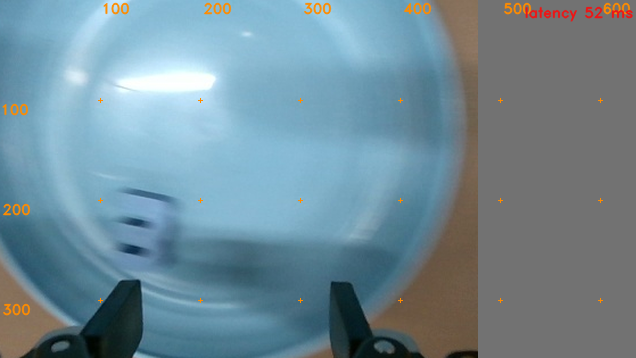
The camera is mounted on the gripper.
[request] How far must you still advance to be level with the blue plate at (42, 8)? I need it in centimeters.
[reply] 2.6 centimetres
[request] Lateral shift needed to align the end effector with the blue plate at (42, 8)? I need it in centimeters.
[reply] left 8.0 centimetres
